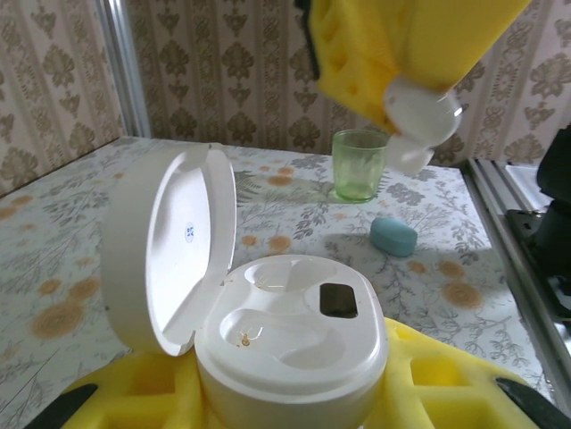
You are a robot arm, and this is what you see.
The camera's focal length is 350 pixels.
depth of the green cup at [359, 165] relative to the spot at [319, 20], how much more
[A] 36.9 cm
[B] 53.2 cm
[C] 25.6 cm
[D] 17.7 cm
[A] 36.9 cm
Who's closer to the camera, the spot at [521, 243] or the spot at [192, 329]?
[A] the spot at [192, 329]
[B] the spot at [521, 243]
[A] the spot at [192, 329]
Need the farther of the spot at [37, 88] and the spot at [242, 346] from the camera.
[A] the spot at [37, 88]
[B] the spot at [242, 346]
[A] the spot at [37, 88]
What's the depth to the spot at [30, 67]?
[A] 91.9 cm
[B] 56.5 cm
[B] 56.5 cm
